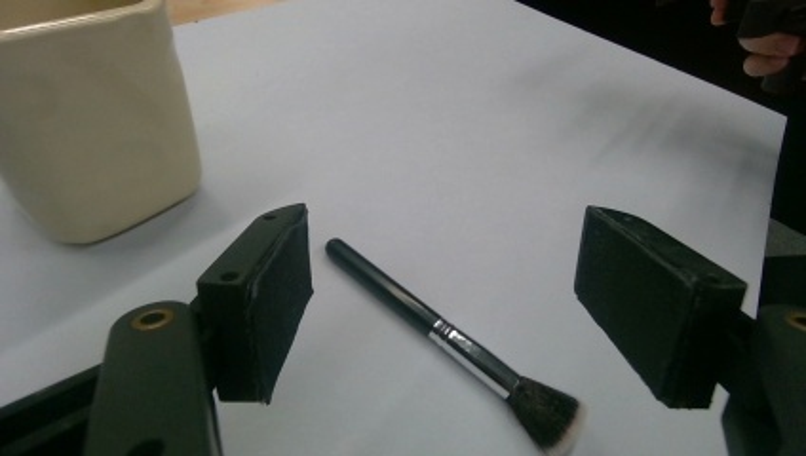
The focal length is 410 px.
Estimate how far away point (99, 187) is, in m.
0.19
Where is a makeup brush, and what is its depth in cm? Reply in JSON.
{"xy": [550, 413], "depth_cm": 17.9}
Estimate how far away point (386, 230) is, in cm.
25.4
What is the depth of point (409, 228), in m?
0.26
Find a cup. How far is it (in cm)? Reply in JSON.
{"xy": [99, 147], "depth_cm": 17.6}
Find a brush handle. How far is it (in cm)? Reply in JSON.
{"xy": [474, 356], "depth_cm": 19.5}
